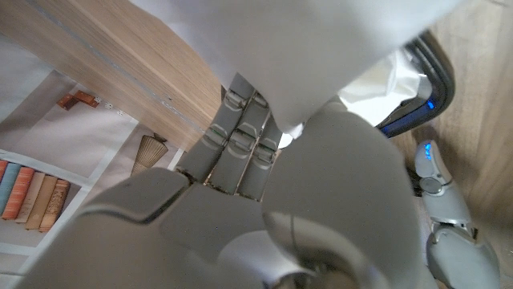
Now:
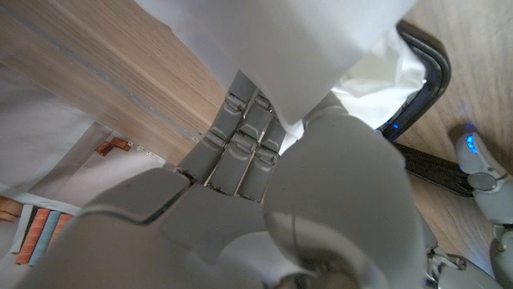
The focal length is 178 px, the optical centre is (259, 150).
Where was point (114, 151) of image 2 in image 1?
[79, 105]
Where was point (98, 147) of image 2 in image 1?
[59, 99]
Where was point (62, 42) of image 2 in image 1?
out of view
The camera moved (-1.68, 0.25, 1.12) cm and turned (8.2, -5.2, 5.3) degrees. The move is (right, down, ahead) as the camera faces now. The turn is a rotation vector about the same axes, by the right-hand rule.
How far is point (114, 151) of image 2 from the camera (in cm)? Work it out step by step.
Same point in image 1: (79, 105)
Lens distortion: small
Without the rotation = (79, 105) rotated by (-8.2, 5.2, -5.3) degrees = (110, 148)
Shift in x = 110 - 114 = -4 px, too small to triangulate
Depth ≈ 34.5 cm
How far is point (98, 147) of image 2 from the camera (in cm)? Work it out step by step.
Same point in image 1: (59, 99)
Lens distortion: small
Without the rotation = (59, 99) rotated by (-8.2, 5.2, -5.3) degrees = (94, 145)
Shift in x = 94 - 98 = -4 px, too small to triangulate
Depth ≈ 35.9 cm
